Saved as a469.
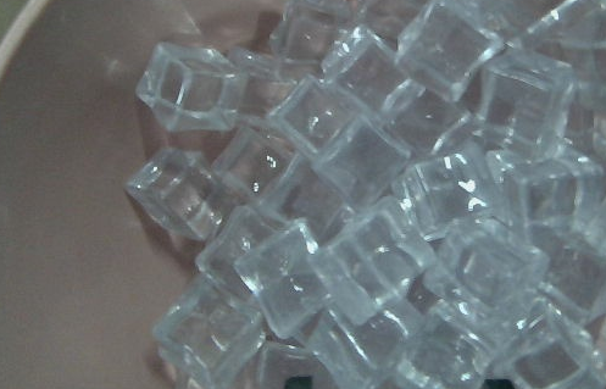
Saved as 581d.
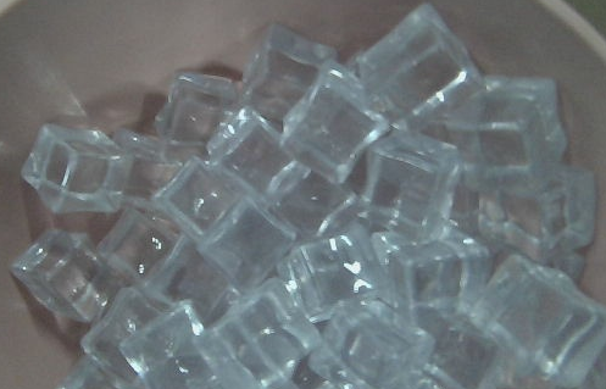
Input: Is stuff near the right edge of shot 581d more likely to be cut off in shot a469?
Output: Yes
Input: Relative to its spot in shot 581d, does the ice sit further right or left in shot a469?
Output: Right
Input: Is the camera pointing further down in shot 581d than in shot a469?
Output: No
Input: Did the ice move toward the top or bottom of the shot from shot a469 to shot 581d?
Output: Bottom
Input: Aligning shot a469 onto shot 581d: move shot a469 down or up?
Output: Down
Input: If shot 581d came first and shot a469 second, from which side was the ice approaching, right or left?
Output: Left
